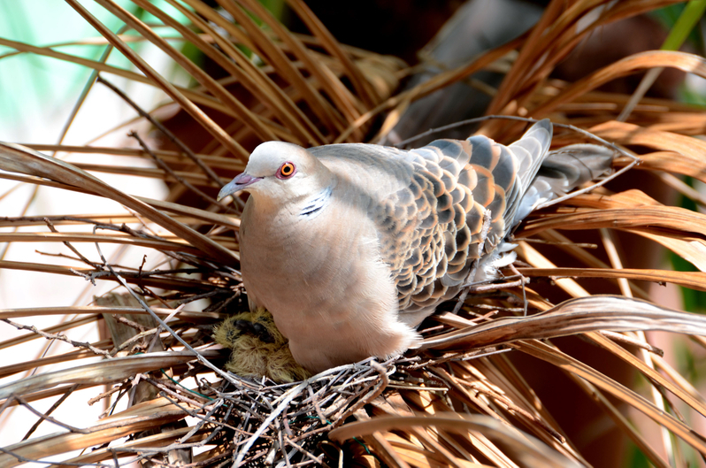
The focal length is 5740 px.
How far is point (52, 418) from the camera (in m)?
2.511
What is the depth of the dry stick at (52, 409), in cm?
254.3
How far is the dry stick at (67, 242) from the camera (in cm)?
257.6
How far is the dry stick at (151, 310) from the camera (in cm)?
256.5
